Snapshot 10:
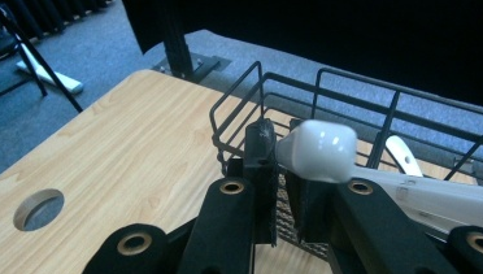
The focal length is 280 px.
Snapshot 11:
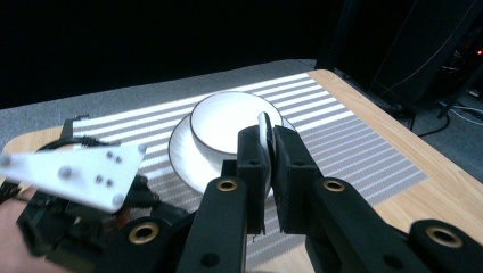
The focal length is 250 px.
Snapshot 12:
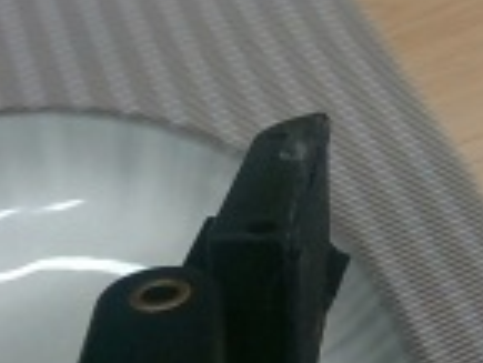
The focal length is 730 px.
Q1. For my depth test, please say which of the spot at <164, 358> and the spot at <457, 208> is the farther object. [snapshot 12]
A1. spot at <457, 208>

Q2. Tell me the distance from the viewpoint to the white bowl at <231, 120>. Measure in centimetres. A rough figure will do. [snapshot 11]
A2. 35

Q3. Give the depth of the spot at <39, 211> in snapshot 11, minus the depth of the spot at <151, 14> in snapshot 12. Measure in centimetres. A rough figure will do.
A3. -9

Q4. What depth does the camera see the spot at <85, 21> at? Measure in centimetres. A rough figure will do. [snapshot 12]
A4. 26

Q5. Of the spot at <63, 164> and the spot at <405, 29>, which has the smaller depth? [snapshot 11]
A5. spot at <63, 164>

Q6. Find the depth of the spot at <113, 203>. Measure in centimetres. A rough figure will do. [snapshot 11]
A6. 16

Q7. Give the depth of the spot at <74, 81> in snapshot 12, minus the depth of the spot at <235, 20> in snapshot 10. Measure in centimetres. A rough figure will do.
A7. -101

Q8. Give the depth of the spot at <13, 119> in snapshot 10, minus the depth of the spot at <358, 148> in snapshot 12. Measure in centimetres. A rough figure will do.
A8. 113

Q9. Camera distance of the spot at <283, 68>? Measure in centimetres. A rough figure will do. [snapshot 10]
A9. 148

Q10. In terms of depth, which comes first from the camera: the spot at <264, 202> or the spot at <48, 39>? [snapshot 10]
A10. spot at <264, 202>

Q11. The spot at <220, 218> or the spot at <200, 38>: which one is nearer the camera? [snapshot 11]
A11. spot at <220, 218>

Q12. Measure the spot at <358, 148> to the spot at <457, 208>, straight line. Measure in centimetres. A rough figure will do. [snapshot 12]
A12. 4

